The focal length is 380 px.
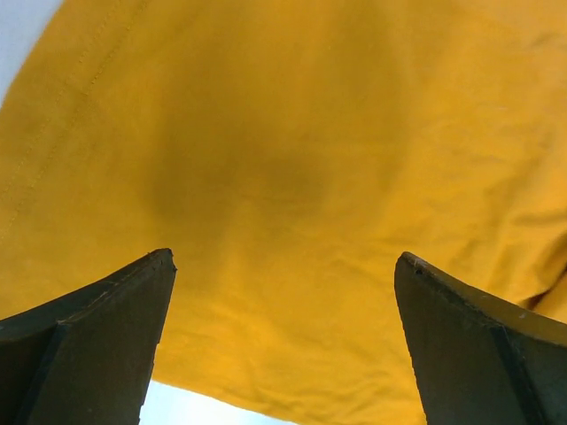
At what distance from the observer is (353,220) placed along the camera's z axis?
0.191m

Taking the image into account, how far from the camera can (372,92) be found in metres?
0.171

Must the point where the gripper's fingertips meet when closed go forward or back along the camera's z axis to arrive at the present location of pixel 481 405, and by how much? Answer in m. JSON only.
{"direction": "back", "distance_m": 0.065}

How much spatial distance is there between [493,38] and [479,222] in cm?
9.6

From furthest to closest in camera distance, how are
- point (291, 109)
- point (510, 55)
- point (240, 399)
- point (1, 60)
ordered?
point (240, 399)
point (510, 55)
point (291, 109)
point (1, 60)

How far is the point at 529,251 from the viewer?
23.6 cm

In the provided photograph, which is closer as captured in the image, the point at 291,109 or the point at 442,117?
the point at 291,109

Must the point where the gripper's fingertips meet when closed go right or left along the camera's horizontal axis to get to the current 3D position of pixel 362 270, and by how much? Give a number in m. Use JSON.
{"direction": "right", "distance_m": 0.043}

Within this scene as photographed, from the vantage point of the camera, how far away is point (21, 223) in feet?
0.480

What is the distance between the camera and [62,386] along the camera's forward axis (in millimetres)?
77

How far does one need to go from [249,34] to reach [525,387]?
140 millimetres

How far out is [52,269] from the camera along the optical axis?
0.156 metres

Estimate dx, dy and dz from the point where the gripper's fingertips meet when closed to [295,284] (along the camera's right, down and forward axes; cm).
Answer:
(0.7, 1.7, 4.5)

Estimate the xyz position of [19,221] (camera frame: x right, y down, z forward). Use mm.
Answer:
(-102, 4, 146)

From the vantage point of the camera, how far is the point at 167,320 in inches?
7.07

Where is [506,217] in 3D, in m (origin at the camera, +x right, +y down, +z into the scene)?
(0.129, 0.003, 0.221)

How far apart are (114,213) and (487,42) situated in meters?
0.185

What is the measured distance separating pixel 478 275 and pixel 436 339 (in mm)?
143

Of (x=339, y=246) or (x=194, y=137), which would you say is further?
(x=339, y=246)

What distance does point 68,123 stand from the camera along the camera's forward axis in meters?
0.140

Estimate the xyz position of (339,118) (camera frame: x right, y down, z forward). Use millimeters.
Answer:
(25, -42, 170)

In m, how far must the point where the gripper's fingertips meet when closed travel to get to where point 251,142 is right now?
0.052

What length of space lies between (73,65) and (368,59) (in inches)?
4.59

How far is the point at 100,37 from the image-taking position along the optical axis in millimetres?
133

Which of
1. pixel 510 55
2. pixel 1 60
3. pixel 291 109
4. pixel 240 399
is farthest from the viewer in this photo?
pixel 240 399

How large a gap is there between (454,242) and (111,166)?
180 millimetres

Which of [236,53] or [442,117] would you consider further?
[442,117]
